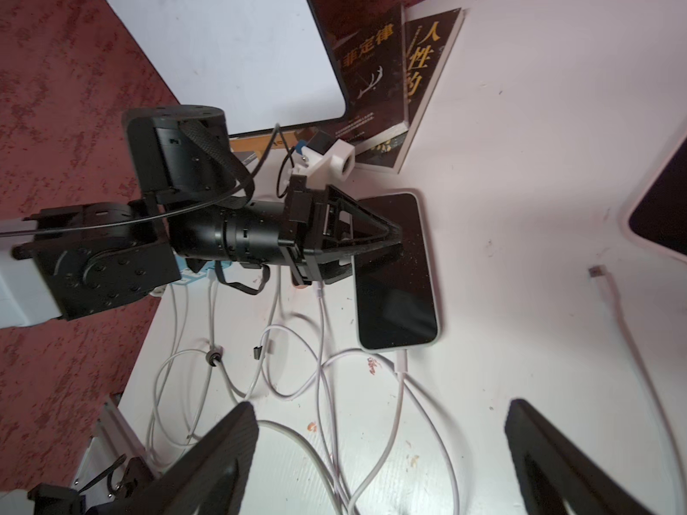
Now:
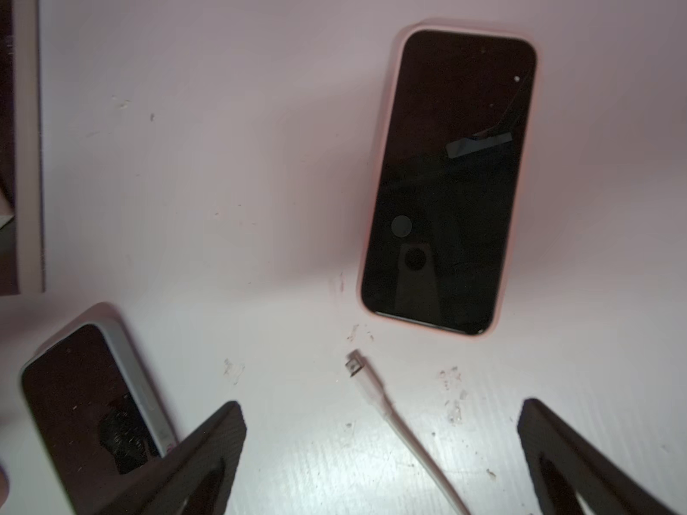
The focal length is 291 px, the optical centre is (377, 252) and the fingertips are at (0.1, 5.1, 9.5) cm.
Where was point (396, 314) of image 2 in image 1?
[658, 244]
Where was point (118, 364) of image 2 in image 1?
[420, 218]
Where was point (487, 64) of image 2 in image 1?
out of view
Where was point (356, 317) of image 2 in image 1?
[611, 242]
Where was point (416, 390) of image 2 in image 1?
[648, 317]
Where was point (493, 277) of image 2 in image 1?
out of view
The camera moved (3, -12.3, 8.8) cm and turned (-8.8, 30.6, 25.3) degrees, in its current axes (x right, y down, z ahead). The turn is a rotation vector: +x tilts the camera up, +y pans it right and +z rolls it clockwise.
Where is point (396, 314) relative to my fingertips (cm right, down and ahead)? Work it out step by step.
In image 1: (658, 244)
Lens distortion: small
With the camera's turn undone = (658, 244) rotated by (8.8, -30.6, -25.3) degrees = (425, 143)
Shift in y = 143 − 314 = -171 px
Pixels from centre = 143 − 252 = -109 px
Depth = (focal length × move down − pixels from centre × move ahead) ÷ shift = (291 × (-12.3) − (-109) × 8.8) ÷ (-171) = (-3579.3 − (-959.2)) ÷ (-171) = -2620.1 ÷ (-171) = 15.3 cm
Right of the camera ≈ 1.0 cm
Down from the camera ≈ 3.1 cm
From the fingertips = (right, down, depth) − fingertips = (1.0, 3.1, 15.3) − (0.1, 5.1, 9.5) = (0.9, -2.0, 5.8) cm
Would closing now pinch that exact spot? no
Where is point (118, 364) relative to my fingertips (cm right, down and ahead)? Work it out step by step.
In image 1: (420, 218)
Lens distortion: small
With the camera's turn undone = (420, 218) rotated by (8.8, -30.6, -25.3) degrees = (229, 187)
Shift in y = 187 − 364 = -177 px
Pixels from centre = 187 − 252 = -65 px
Depth = (focal length × move down − pixels from centre × move ahead) ÷ shift = (291 × (-12.3) − (-65) × 8.8) ÷ (-177) = (-3579.3 − (-572)) ÷ (-177) = -3007.3 ÷ (-177) = 17.0 cm
Right of the camera ≈ -15.2 cm
Down from the camera ≈ 6.1 cm
From the fingertips = (right, down, depth) − fingertips = (-15.2, 6.1, 17.0) − (0.1, 5.1, 9.5) = (-15.3, 1.0, 7.5) cm
Would closing now pinch that exact spot? no
